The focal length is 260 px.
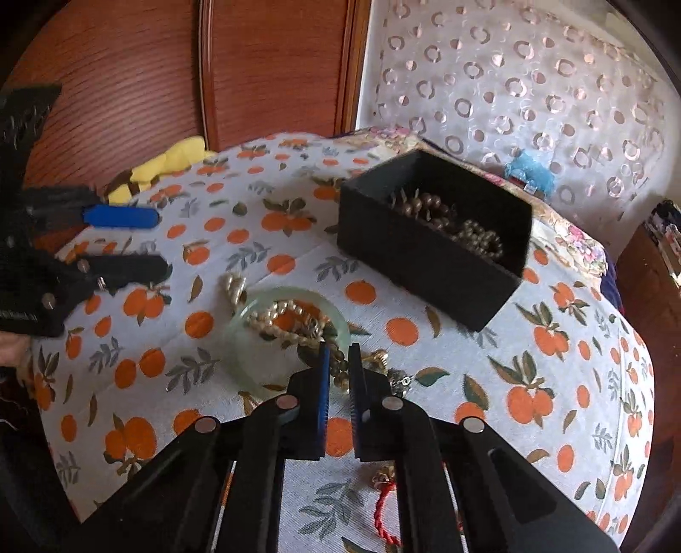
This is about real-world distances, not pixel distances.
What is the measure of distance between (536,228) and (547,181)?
2.977 feet

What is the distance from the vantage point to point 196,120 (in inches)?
25.19

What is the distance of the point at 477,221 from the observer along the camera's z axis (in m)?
0.225

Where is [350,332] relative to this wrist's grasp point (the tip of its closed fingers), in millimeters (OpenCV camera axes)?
(6, -9, 30)

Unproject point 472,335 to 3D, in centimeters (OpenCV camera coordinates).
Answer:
(9.2, 3.4, 16.1)

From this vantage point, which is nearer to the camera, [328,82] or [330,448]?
[330,448]

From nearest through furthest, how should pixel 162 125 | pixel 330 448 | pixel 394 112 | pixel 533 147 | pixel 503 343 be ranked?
pixel 330 448
pixel 503 343
pixel 162 125
pixel 533 147
pixel 394 112

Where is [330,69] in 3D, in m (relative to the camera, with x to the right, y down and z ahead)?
(-0.037, -0.985, 0.884)

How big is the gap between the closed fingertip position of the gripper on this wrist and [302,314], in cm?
4.4

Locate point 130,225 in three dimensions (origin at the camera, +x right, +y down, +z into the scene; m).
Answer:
(-0.148, -0.044, 0.139)

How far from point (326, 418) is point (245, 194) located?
0.244 metres

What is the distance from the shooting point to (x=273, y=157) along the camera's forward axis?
31.7 centimetres

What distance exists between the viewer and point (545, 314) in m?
0.177

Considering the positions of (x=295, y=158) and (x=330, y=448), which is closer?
(x=330, y=448)

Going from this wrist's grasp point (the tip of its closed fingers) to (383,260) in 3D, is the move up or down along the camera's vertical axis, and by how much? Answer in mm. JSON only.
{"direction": "up", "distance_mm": 55}

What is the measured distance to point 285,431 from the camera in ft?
0.229

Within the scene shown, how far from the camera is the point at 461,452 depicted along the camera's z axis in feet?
0.198

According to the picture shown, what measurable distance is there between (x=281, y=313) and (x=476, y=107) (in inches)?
79.95

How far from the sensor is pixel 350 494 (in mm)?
98

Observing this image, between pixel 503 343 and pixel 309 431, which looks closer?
pixel 309 431

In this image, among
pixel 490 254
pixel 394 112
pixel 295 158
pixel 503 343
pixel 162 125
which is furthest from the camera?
pixel 394 112

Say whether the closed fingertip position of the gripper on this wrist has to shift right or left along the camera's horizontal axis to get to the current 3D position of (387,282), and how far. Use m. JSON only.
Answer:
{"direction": "right", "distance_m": 0.033}

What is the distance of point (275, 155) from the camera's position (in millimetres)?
323

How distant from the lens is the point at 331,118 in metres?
1.095

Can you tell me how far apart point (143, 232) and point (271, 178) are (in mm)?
156

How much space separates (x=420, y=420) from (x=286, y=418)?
1.61 inches

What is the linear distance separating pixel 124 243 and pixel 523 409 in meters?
0.368
